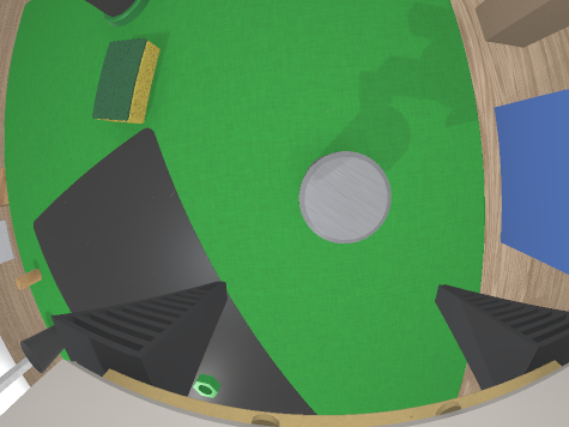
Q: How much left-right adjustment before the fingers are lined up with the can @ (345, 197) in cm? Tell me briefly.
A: Estimate: 1.3 centimeters right.
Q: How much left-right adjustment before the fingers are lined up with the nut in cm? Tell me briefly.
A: Estimate: 17.7 centimeters left.
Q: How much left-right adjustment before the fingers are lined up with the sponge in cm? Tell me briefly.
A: Estimate: 23.8 centimeters left.
